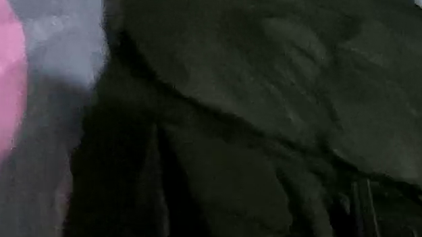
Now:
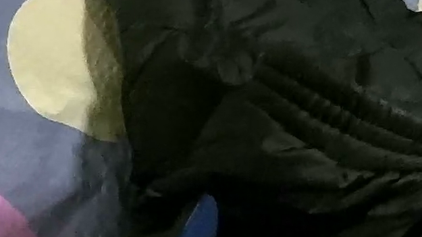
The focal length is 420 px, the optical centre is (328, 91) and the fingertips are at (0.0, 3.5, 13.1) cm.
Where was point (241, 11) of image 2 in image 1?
out of view
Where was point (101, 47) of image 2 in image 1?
out of view
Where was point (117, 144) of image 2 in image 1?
out of view
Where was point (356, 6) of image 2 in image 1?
out of view
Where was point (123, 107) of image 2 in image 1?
out of view
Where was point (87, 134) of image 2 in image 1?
out of view
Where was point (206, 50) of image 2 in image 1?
out of view
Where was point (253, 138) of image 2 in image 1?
[225, 30]
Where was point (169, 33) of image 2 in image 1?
out of view
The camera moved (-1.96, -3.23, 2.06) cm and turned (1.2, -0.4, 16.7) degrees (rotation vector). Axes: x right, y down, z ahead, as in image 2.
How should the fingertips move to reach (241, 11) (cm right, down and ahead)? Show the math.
Same point in image 1: out of view, so can't triangulate
Depth by eye ≈ 22.7 cm
Right of the camera ≈ -4.9 cm
Down from the camera ≈ -4.5 cm
Offset = (right, down, depth) − fingertips = (-4.9, -4.5, 22.7) − (0.0, 3.5, 13.1) = (-4.9, -8.0, 9.6) cm
Would the fingertips close on that exact spot? no
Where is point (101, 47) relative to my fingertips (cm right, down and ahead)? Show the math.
Same point in image 1: out of view, so can't triangulate
Depth by eye ≈ 18.3 cm
Right of the camera ≈ -11.1 cm
Down from the camera ≈ -2.2 cm
Offset = (right, down, depth) − fingertips = (-11.1, -2.2, 18.3) − (0.0, 3.5, 13.1) = (-11.1, -5.7, 5.2) cm
Would the fingertips close on that exact spot? no
